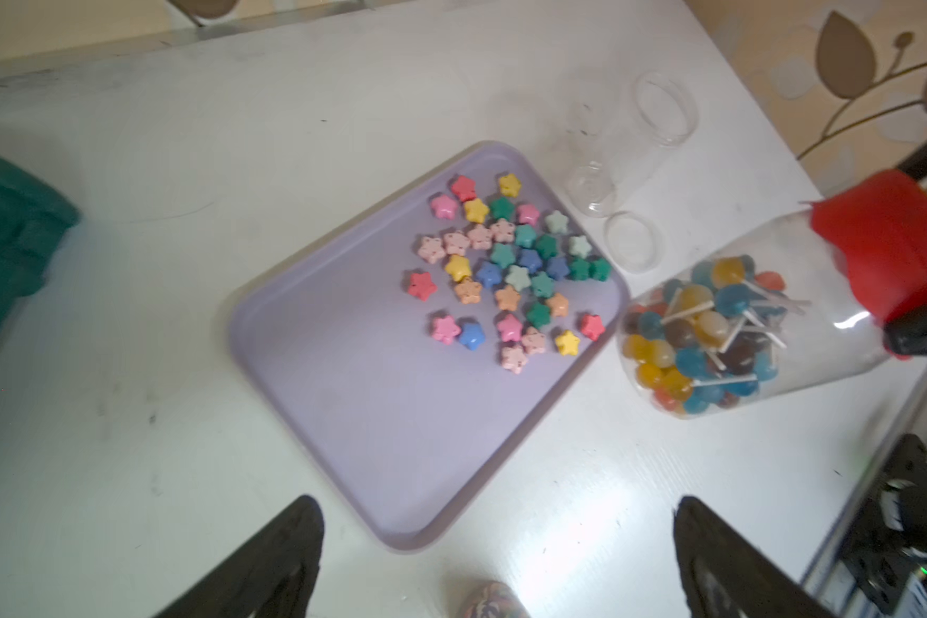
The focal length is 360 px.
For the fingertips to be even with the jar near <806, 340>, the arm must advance 3 inches.
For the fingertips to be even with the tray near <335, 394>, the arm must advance 6 inches.
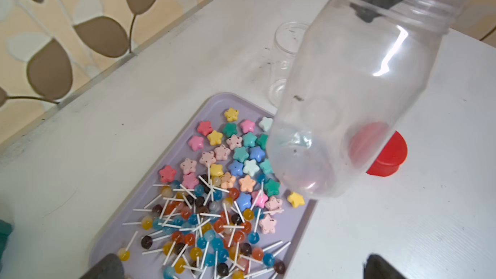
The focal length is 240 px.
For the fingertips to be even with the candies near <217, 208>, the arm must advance 7 inches.
